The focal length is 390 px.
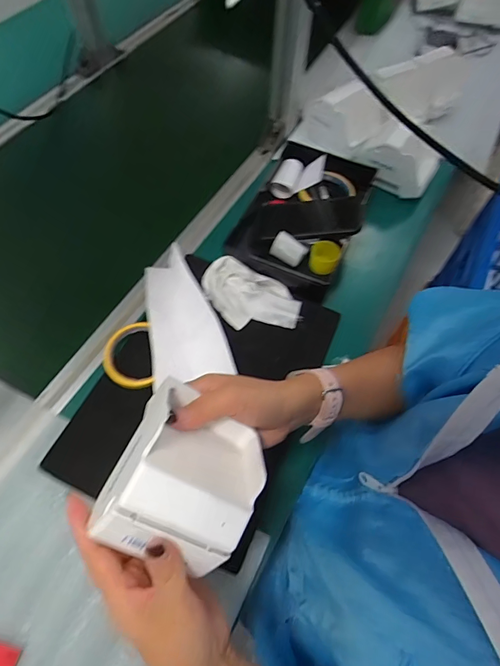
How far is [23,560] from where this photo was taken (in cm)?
41.0

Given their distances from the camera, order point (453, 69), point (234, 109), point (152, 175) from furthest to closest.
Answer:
1. point (152, 175)
2. point (234, 109)
3. point (453, 69)

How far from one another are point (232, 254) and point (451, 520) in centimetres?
42.2

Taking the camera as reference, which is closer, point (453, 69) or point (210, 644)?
point (210, 644)

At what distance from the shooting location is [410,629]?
24.1 cm

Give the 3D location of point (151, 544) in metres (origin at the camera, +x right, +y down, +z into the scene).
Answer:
(-0.062, 0.133, 0.246)

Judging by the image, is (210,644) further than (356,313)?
No

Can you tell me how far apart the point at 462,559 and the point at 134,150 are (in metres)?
1.291

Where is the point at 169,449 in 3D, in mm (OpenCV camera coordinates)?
(-56, 81, 274)

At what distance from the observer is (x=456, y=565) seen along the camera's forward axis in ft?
0.705

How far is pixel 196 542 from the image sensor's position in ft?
0.867

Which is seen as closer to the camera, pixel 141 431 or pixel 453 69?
pixel 141 431

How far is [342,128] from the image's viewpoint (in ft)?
2.279

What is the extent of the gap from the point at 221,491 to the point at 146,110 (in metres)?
1.182

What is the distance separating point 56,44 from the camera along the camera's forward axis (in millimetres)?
803

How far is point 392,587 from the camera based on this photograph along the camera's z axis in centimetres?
26.5

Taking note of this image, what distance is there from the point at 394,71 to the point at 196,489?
31.49 inches

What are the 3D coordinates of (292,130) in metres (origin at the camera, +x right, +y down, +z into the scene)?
(0.078, -0.375, 0.727)

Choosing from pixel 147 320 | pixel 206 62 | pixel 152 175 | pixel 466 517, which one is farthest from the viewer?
pixel 152 175

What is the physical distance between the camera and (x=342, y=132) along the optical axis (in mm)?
702

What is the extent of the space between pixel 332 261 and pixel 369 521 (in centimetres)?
36.6

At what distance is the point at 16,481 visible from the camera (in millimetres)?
439

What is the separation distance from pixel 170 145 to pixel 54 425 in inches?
40.53
